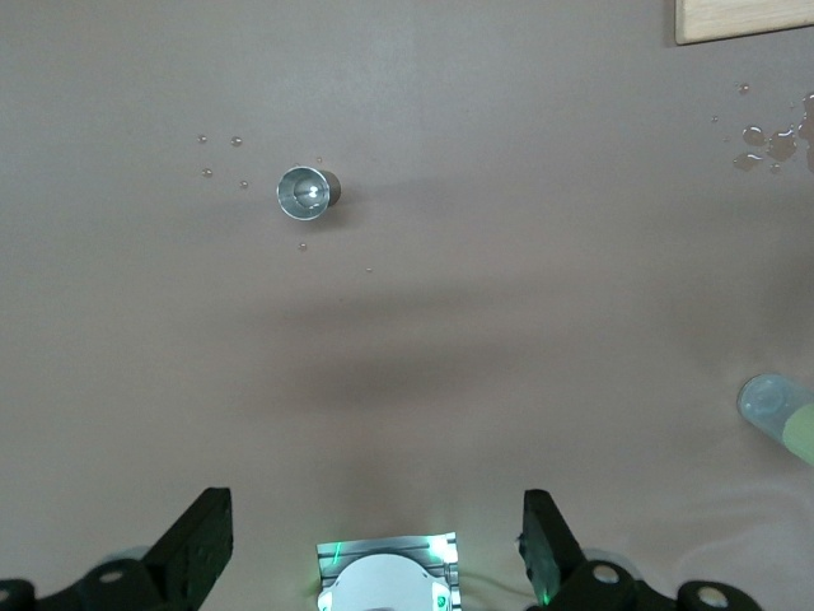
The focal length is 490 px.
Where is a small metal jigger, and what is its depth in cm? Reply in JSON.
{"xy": [308, 192], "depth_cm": 44.8}
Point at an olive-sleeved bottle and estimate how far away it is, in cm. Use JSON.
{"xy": [782, 413], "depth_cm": 58.7}
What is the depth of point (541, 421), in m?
0.646
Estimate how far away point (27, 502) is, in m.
0.648
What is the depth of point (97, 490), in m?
0.648
